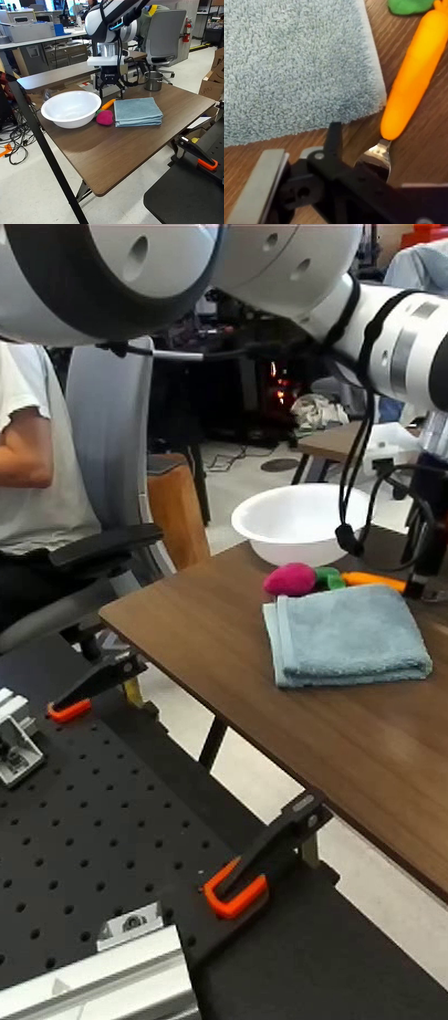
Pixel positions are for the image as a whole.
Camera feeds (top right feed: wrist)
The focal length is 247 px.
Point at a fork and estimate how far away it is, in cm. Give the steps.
Position in the image: (416, 72)
Endpoints: (395, 78), (424, 92)
Size in pixels = sqrt((424 - 395)^2 + (92 - 78)^2) = 32 px
Actual size ≈ 2.1 cm
Depth = focal length * actual size / size in pixels = 247 * 2.1 / 32 = 16.2 cm
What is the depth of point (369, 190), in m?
0.084
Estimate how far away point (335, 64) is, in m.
0.156
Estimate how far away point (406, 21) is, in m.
0.171
